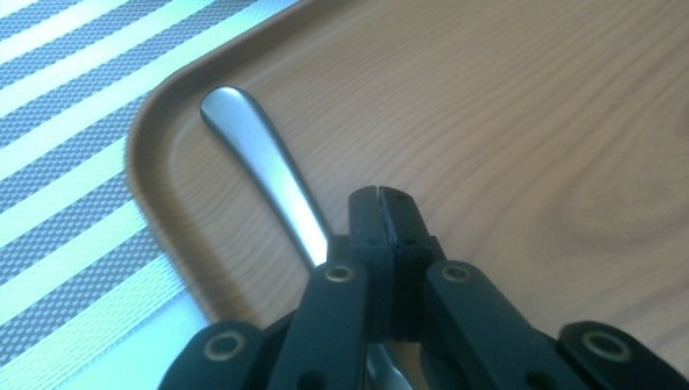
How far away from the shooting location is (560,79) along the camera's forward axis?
0.443 feet

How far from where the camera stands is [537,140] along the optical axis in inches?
5.00

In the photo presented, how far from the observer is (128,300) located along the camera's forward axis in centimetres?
11.0

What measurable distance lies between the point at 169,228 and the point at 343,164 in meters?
0.058

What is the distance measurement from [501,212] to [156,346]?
0.117 metres

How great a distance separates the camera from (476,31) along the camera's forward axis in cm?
14.1

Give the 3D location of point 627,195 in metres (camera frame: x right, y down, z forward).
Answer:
(0.097, 0.000, 0.121)

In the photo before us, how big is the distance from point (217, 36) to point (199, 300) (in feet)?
0.339

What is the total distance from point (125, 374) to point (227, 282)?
0.039 meters

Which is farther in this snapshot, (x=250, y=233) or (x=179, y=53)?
(x=179, y=53)

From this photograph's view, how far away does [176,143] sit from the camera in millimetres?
122

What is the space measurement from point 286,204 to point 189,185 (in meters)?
0.034

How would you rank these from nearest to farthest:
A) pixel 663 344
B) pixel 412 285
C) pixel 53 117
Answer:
pixel 412 285 < pixel 663 344 < pixel 53 117

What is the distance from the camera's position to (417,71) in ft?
0.441

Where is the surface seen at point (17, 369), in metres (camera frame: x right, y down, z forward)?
(-0.095, 0.051, 0.103)

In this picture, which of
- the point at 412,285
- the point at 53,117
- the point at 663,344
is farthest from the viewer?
the point at 53,117

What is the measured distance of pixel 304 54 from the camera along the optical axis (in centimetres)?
13.5

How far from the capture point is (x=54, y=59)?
0.136 meters

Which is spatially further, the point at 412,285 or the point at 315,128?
the point at 315,128

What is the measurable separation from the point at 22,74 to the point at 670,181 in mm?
239

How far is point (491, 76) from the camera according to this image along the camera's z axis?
0.443 ft

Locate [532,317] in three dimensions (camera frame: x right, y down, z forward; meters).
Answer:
(0.058, 0.038, 0.109)

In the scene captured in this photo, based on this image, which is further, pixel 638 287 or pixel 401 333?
pixel 638 287
